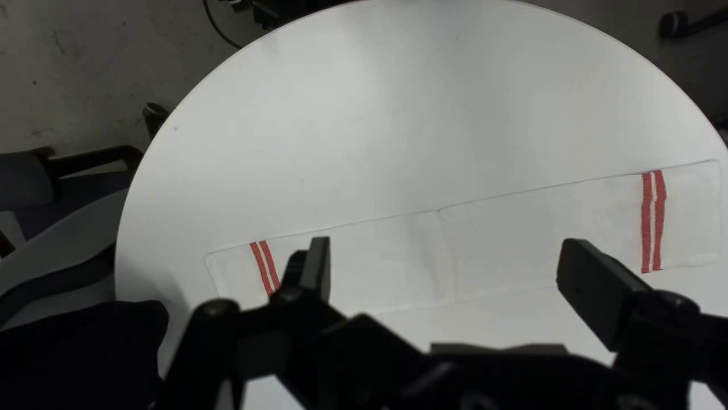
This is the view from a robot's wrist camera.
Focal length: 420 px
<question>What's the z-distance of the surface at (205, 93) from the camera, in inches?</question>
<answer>21</answer>
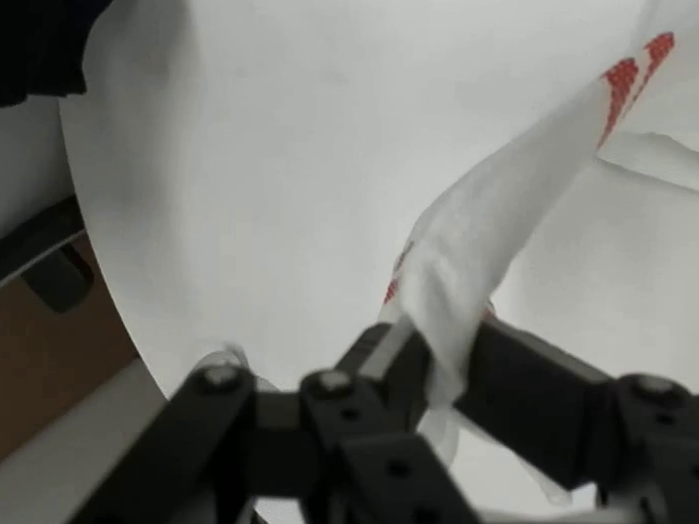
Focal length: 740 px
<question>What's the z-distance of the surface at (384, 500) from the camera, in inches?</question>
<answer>4</answer>
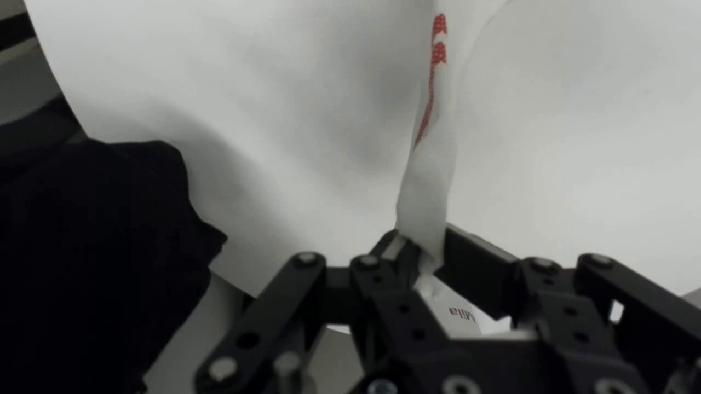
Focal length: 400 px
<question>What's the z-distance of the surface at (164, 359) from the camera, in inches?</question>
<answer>14</answer>
